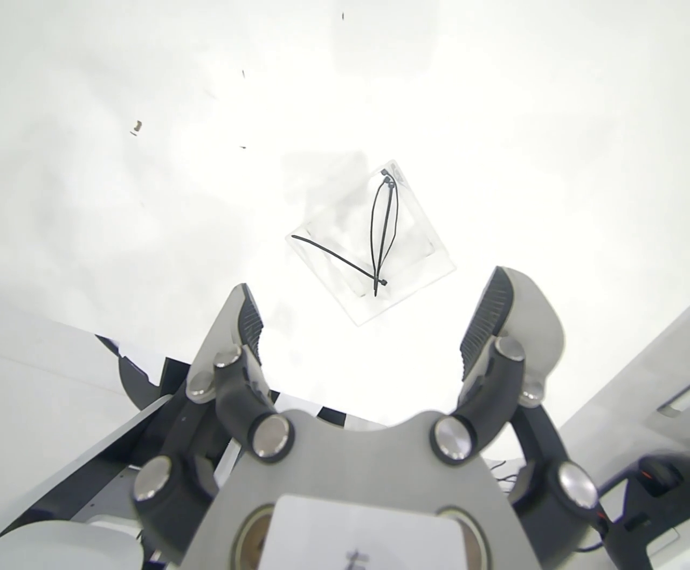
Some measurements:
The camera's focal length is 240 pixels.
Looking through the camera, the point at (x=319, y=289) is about 23.1 cm away.
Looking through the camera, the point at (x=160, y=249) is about 21.5 cm away.
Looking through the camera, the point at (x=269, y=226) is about 20.9 cm away.
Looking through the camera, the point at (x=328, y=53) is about 16.4 cm away.
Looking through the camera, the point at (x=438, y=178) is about 19.5 cm away.
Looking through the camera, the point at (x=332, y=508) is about 4.3 cm away.
